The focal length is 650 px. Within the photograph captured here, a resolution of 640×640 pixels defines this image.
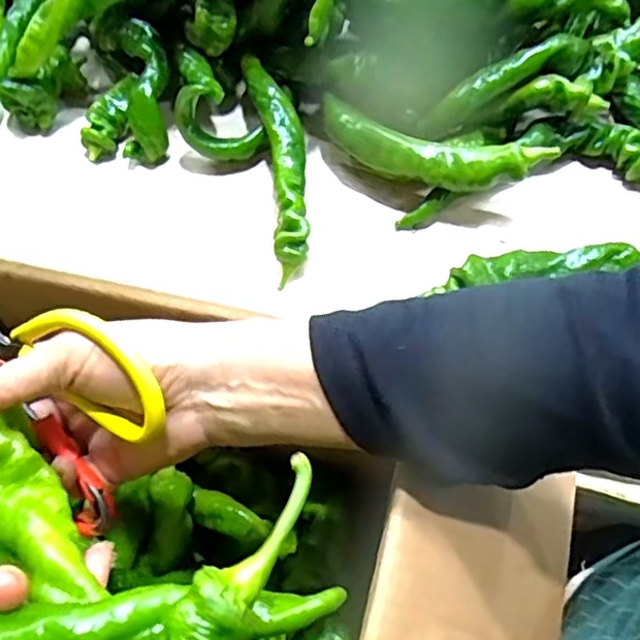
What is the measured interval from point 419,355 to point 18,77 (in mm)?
485

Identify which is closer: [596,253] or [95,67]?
[596,253]

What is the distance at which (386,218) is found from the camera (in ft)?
1.869

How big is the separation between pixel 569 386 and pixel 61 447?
0.246 meters

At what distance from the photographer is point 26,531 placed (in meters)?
0.276

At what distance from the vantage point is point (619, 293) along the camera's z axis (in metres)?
0.269

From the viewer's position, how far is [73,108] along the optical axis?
0.634 meters

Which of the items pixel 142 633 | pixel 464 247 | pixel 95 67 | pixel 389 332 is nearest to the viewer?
pixel 142 633

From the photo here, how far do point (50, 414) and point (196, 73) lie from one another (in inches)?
13.57

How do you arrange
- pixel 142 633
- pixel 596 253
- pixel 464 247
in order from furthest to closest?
pixel 464 247
pixel 596 253
pixel 142 633

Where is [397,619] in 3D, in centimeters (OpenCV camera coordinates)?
(3.4, 13.1, 28.5)

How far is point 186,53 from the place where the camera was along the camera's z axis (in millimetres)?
570

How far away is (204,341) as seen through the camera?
0.999 ft

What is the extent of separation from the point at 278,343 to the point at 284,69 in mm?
373

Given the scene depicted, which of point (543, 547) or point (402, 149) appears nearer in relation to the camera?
point (543, 547)

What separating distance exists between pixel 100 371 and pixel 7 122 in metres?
0.451

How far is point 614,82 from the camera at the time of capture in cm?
56.0

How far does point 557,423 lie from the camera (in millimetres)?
273

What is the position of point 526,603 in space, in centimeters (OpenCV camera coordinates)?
(11.0, 15.1, 34.7)

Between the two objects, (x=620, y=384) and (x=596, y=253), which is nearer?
(x=620, y=384)

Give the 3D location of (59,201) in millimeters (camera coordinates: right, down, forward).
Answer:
(-235, -106, 587)

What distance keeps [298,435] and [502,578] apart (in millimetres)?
137

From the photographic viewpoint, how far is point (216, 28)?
1.824 feet
